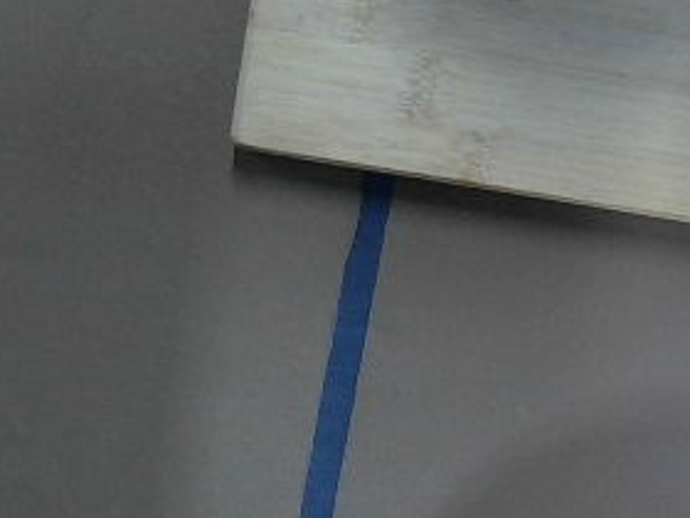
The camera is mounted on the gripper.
> please estimate depth for pixel (119, 188)
No need to be exact.
Approximately 33 centimeters.
> Range to pixel (134, 400)? No need to be exact.
Approximately 34 centimeters.
> How far does pixel (173, 151) lie from the point of view of this shot? No need to be exact.
Approximately 33 centimeters.
> how far apart pixel (146, 304) and pixel (173, 151)
No need to be exact.
Approximately 5 centimeters.
> How far is pixel (119, 188) to pixel (326, 312)? No need to be exact.
Approximately 7 centimeters.
> How far from pixel (134, 400) is pixel (109, 250)? No need to be exact.
Approximately 4 centimeters.
